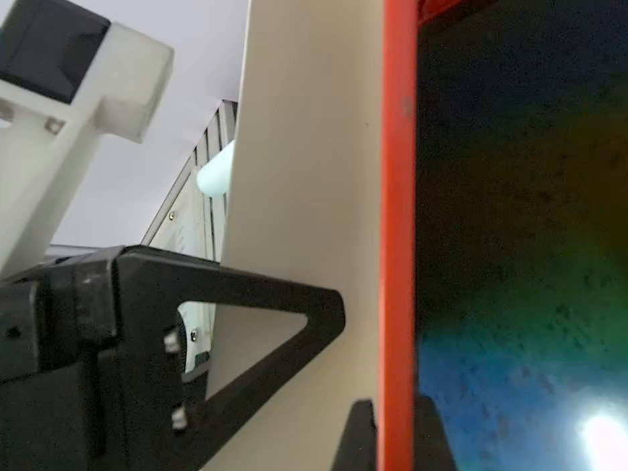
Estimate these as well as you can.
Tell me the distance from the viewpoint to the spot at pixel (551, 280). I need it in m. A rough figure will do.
about 0.14 meters
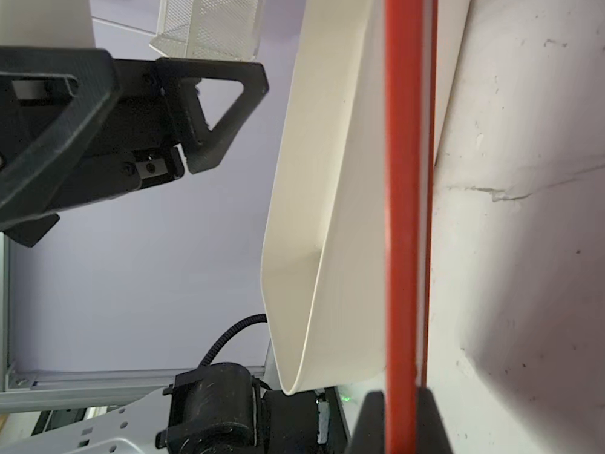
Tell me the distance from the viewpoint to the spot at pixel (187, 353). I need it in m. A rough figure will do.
about 0.78 meters
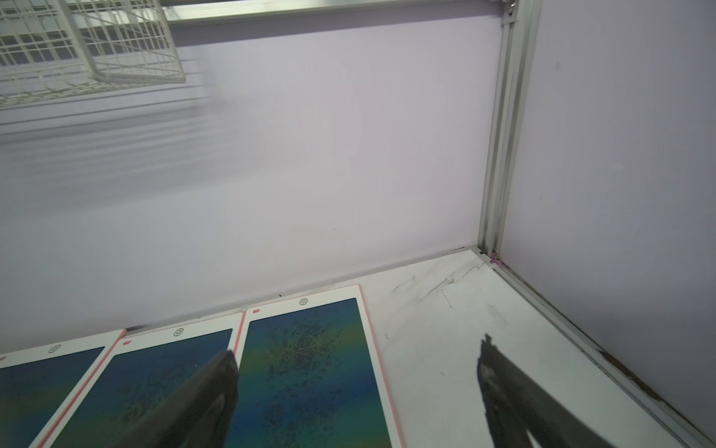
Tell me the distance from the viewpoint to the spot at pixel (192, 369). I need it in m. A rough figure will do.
about 0.33 meters
